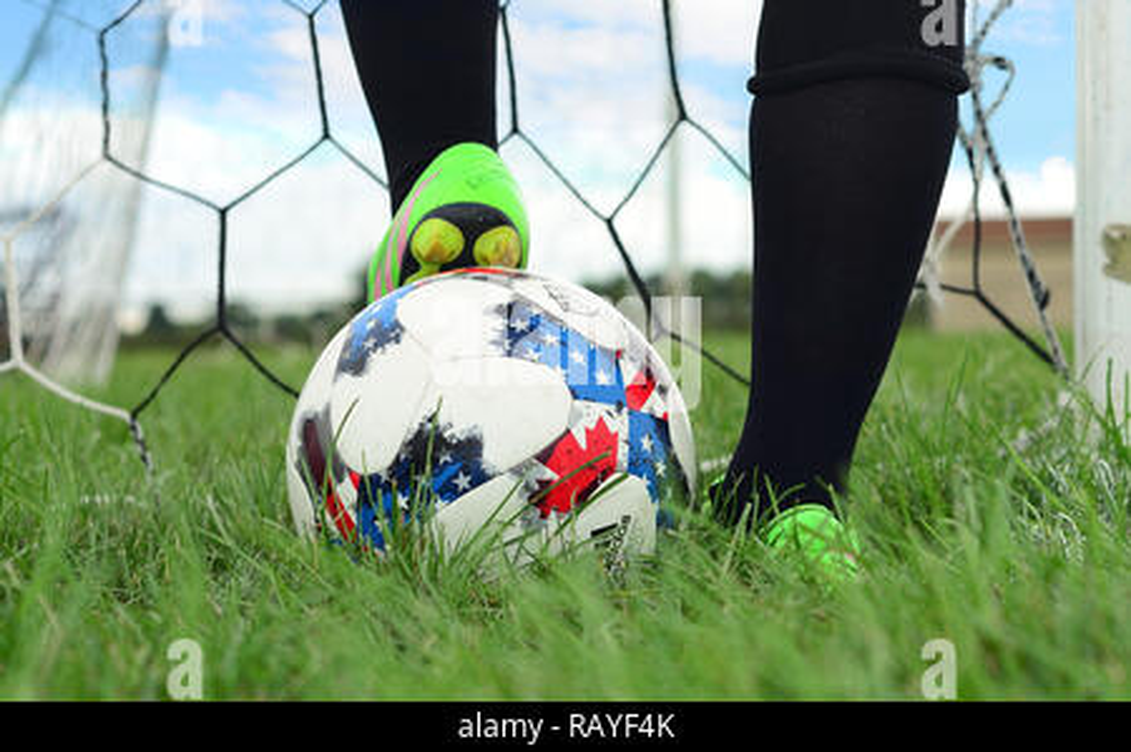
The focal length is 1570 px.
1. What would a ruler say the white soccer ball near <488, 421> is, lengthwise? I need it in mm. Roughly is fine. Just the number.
210
